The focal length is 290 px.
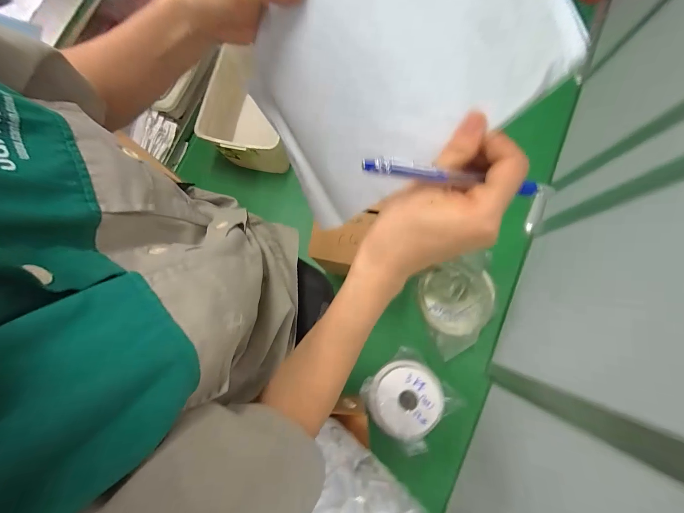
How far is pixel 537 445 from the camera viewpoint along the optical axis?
97.8cm

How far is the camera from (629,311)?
3.129ft

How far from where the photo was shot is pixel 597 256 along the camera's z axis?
1027 mm

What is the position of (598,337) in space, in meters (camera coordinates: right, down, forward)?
(0.896, 0.282, 1.015)

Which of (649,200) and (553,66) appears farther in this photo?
(649,200)

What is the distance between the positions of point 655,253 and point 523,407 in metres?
0.685

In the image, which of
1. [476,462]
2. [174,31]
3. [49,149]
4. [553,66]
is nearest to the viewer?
[553,66]

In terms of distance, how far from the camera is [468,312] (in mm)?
1271

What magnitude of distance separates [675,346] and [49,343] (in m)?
1.355

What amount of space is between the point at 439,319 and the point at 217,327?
1.273 meters

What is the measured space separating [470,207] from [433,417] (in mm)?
1299

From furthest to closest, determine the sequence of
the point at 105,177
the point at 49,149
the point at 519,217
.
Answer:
1. the point at 519,217
2. the point at 105,177
3. the point at 49,149

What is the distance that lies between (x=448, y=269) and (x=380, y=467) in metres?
0.779

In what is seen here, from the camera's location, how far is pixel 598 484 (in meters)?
0.818

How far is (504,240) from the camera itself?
4.418ft

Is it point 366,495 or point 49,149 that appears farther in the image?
point 366,495

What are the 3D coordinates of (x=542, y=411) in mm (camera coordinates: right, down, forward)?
(722, 557, 1044)

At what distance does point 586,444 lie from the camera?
897mm

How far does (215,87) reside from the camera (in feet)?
4.582

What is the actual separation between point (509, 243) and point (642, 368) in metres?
0.616

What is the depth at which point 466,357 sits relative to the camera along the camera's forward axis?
4.687ft

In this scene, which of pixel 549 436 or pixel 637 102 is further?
pixel 637 102

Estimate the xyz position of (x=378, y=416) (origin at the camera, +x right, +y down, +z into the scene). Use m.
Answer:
(0.156, 0.680, 1.236)
